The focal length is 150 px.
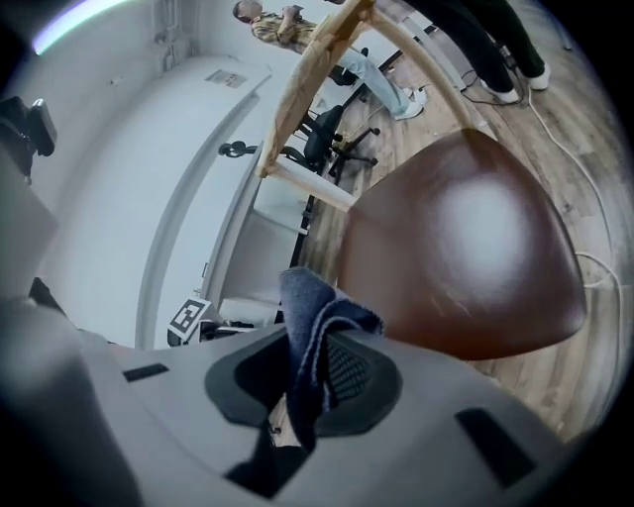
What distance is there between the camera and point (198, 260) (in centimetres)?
122.0

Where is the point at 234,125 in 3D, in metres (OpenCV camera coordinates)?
(-0.939, -1.572, 1.395)

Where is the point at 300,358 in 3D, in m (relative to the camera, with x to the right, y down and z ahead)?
(-0.006, 0.066, 0.081)

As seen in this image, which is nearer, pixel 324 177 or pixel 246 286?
pixel 246 286

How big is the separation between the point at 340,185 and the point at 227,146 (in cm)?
103.6

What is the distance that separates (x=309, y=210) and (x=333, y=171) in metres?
0.538

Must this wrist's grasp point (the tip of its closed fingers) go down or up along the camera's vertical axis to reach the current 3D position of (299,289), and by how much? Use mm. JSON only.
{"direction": "up", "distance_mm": 29}

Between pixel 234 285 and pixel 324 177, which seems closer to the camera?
pixel 234 285

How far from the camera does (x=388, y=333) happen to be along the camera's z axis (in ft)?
0.628

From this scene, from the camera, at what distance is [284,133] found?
0.254 m

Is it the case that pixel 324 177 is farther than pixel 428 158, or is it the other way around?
pixel 324 177

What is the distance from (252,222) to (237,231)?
99.3cm

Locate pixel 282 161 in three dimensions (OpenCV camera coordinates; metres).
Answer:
(-0.140, -0.458, 0.682)

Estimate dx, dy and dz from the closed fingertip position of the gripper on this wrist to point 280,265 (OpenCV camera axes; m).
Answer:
(-0.318, 0.092, 1.503)

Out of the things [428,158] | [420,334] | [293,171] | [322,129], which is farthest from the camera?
[322,129]

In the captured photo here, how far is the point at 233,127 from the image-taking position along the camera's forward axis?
1.391m

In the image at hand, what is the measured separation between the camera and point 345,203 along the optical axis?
38.8 cm

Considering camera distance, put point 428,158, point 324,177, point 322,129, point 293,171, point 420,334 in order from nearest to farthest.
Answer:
point 420,334 < point 428,158 < point 293,171 < point 322,129 < point 324,177

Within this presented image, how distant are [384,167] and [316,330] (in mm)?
1117

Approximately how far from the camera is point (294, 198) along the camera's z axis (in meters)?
1.711

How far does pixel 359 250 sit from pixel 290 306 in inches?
9.76

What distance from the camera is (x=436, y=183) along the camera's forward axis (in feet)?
0.597

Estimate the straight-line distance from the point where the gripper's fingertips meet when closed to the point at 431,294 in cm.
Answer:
16.9

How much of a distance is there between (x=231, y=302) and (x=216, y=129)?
189.2 centimetres

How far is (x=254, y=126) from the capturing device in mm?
1508

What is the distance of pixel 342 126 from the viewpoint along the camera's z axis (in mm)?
1832

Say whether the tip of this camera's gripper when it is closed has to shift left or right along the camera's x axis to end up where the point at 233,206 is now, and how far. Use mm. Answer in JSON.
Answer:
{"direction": "left", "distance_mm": 299}
